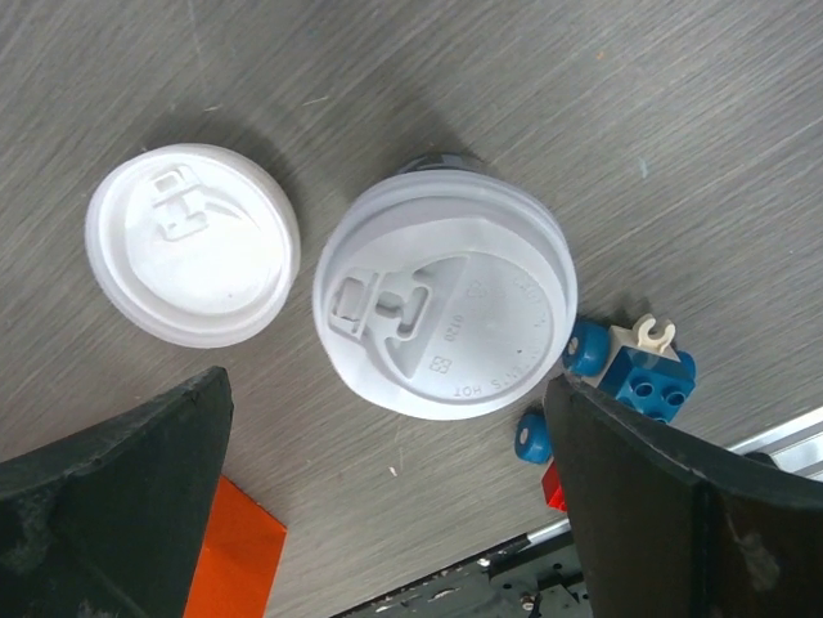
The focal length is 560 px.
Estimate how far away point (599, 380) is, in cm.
28.1
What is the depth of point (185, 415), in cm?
11.8
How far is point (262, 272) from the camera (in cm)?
25.7
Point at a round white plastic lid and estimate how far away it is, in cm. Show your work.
Position in the image: (190, 215)
Edge pixels: (86, 245), (298, 245)
Size in the image = 298 - 86 = 212 px
Physical size ≈ 9.3 cm
Distance = focal length · physical size / size in the image = 560 · 9.3 / 212 = 24.6 cm
